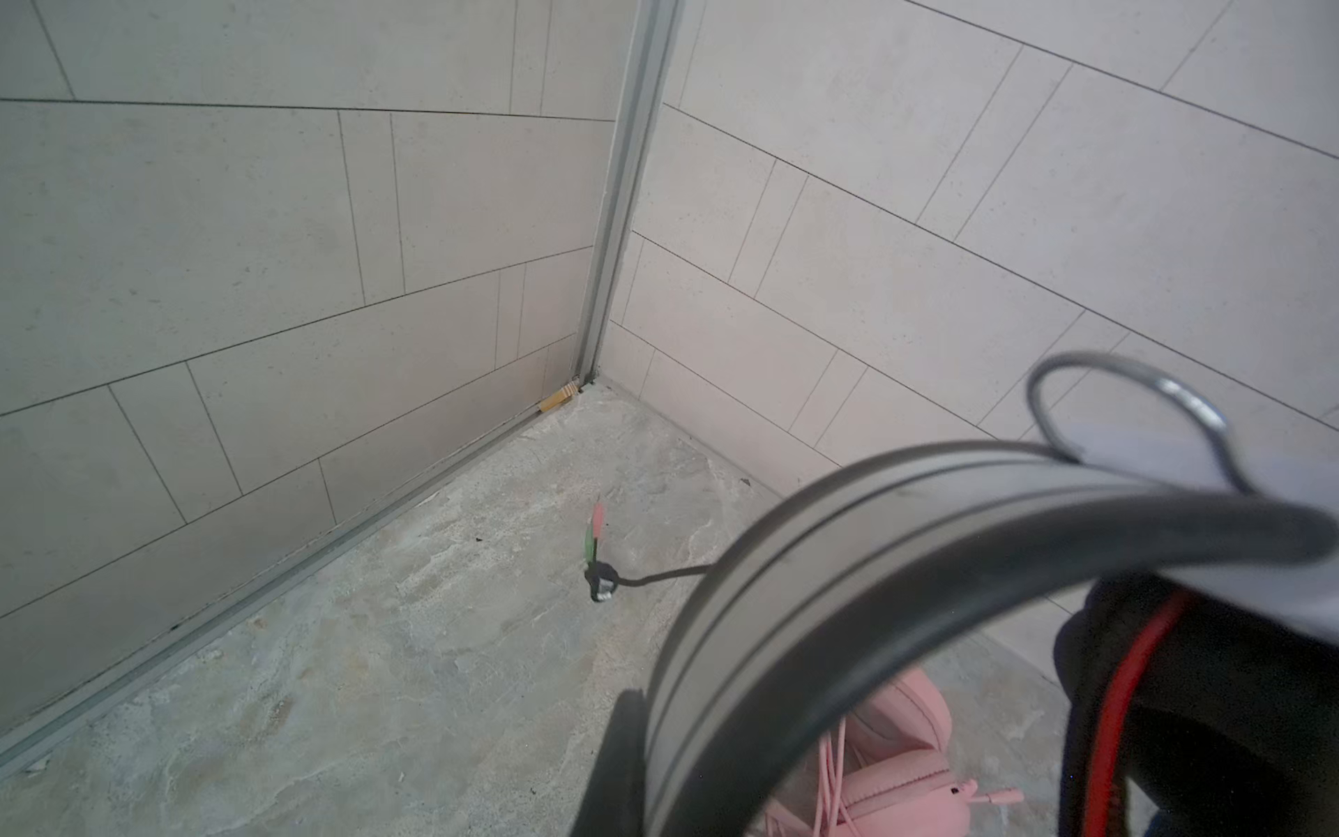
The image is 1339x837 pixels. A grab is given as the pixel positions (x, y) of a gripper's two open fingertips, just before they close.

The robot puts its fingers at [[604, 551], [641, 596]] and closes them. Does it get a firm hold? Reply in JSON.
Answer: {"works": false, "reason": "slips"}

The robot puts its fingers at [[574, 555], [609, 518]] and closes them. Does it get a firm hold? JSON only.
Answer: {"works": false, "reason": "slips"}

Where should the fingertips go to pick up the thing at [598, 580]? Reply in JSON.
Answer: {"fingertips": [[569, 555], [614, 550]]}

